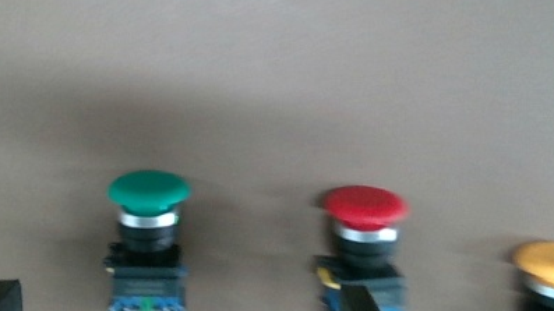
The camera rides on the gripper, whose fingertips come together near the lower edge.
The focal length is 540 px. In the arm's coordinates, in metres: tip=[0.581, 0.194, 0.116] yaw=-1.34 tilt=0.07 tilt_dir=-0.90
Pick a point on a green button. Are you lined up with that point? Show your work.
Green button: at (148, 253)
Going straight down, the gripper lands at: (183, 208)
Offset right in the picture ≈ -0.017 m
Offset up in the picture ≈ -0.020 m
Picture right, in the arm's axes = (cos(yaw), sin(yaw)) = (cos(-1.34), sin(-1.34)) = (0.229, -0.973)
Picture up, in the arm's axes = (-sin(yaw), cos(yaw)) = (0.973, 0.229)
Move = offset right × picture right + offset up × picture up = -0.017 × (0.229, -0.973) + (-0.020) × (0.973, 0.229) = (-0.023, 0.012) m
Target = tip + move = (0.581, 0.194) + (-0.023, 0.012) = (0.558, 0.206) m
Distance to move = √((-0.023)² + 0.012²) = 0.026 m
Lined up (within 0.02 m)? 0.026 ≥ 0.02, so no
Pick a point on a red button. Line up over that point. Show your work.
Red button: at (366, 247)
Going straight down, the gripper lands at: (183, 208)
Offset right in the picture ≈ 0.088 m
Offset up in the picture ≈ -0.021 m
Picture right, in the arm's axes = (cos(yaw), sin(yaw)) = (cos(-1.34), sin(-1.34)) = (0.229, -0.973)
Picture up, in the arm's axes = (-sin(yaw), cos(yaw)) = (0.973, 0.229)
Move = offset right × picture right + offset up × picture up = 0.088 × (0.229, -0.973) + (-0.021) × (0.973, 0.229) = (0.000, -0.090) m
Target = tip + move = (0.581, 0.194) + (0.000, -0.090) = (0.581, 0.104) m
Distance to move = √(0.000² + (-0.090)²) = 0.090 m
Lined up before moving (within 0.02 m)? 0.090 ≥ 0.02, so no
